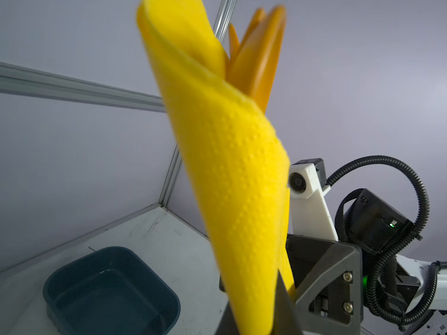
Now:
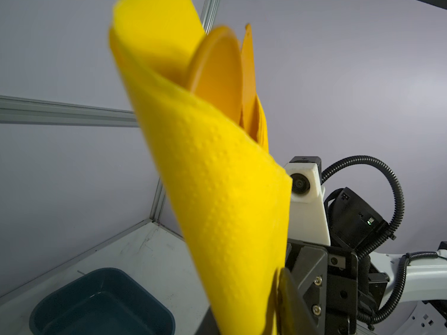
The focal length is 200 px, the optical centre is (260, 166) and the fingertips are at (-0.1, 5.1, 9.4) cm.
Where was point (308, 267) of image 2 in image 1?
[333, 261]
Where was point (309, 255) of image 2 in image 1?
[337, 251]
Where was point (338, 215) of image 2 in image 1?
[357, 218]
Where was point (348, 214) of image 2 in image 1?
[368, 217]
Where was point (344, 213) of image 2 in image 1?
[363, 216]
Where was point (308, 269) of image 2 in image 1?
[332, 264]
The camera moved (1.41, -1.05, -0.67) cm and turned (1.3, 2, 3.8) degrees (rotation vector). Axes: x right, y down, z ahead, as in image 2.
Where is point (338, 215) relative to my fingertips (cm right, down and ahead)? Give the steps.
Match in image 1: (357, 218)
Lens distortion: small
With the camera's turn undone = (357, 218) rotated by (-1.3, -2, -3.8) degrees = (352, 216)
Parallax in x = 352 - 338 = 14 px
Pixels from centre = 352 - 260 = 92 px
Depth = (focal length × move right - pixels from centre × move ahead) / parallax = (200 × 1.41 - 92 × (-0.67)) / 14 = (282 - (-61.64)) / 14 = 343.64 / 14 = 24.5 cm
Right of the camera ≈ 9.7 cm
Down from the camera ≈ 5.7 cm
From the fingertips = (right, down, depth) - fingertips = (9.7, 5.7, 24.5) - (-0.1, 5.1, 9.4) = (9.8, 0.6, 15.1) cm
Between the fingers? no
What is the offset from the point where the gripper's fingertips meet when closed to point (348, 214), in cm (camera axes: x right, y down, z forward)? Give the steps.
Match in image 1: (368, 217)
Lens distortion: small
With the camera's turn undone = (368, 217) rotated by (-1.3, -2, -3.8) degrees = (363, 214)
Parallax in x = 363 - 348 = 15 px
Pixels from centre = 363 - 260 = 103 px
Depth = (focal length × move right - pixels from centre × move ahead) / parallax = (200 × 1.41 - 103 × (-0.67)) / 15 = (282 - (-69.01)) / 15 = 351.01 / 15 = 23.4 cm
Right of the camera ≈ 10.4 cm
Down from the camera ≈ 5.3 cm
From the fingertips = (right, down, depth) - fingertips = (10.4, 5.3, 23.4) - (-0.1, 5.1, 9.4) = (10.5, 0.2, 14.0) cm
Between the fingers? no
